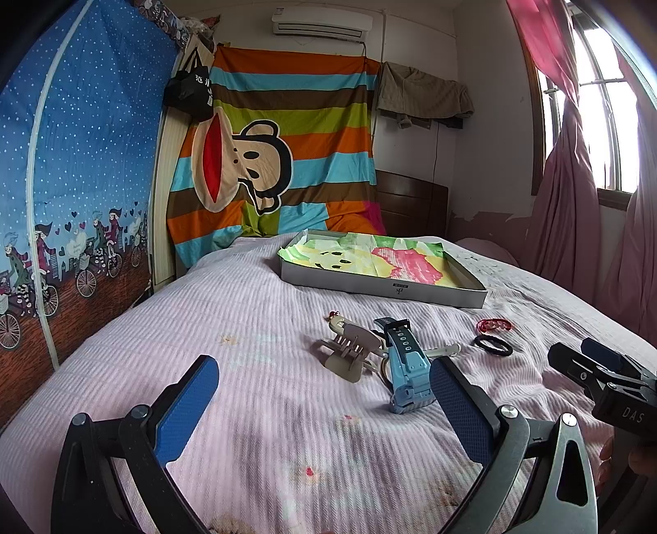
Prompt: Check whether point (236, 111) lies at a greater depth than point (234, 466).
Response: yes

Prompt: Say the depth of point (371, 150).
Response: 5.2 ft

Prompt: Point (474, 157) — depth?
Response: 4.7 ft

